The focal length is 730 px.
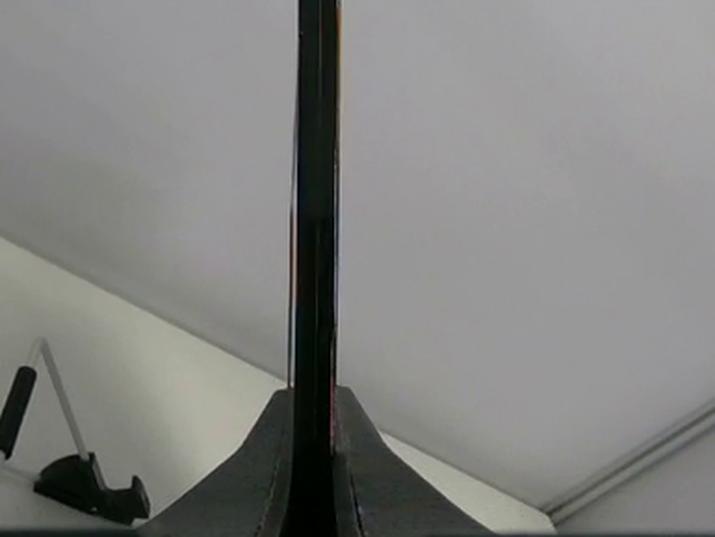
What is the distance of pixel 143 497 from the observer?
1.518 feet

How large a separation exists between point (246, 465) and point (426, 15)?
0.541 metres

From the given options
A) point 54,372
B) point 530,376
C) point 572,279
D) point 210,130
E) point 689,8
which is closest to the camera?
point 54,372

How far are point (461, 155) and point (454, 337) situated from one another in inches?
9.53

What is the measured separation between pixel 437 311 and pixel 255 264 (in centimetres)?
21.9

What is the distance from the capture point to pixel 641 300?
0.882m

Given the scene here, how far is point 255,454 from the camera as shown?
4.12 inches

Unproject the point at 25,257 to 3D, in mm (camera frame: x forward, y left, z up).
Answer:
(594, 277, 9)

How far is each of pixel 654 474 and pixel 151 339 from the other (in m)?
0.824

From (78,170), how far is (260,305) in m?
0.227

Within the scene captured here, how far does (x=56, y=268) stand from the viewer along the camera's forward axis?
618 mm

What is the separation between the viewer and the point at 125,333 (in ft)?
2.046

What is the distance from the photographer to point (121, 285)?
67.2cm

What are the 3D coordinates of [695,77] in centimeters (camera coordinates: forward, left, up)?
(69.2, -31.0, 17.5)

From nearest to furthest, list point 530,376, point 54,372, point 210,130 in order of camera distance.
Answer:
point 54,372 < point 210,130 < point 530,376

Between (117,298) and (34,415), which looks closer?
(34,415)

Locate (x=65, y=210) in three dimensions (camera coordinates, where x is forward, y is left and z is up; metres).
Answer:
(0.611, 0.248, 0.049)

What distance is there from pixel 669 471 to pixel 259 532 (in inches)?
45.59

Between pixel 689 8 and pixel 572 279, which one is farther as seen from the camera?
pixel 572 279

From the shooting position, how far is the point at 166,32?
1.777ft

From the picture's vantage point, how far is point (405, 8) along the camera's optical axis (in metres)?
0.579

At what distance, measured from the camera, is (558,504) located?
115.5cm

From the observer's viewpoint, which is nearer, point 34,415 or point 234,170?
point 34,415
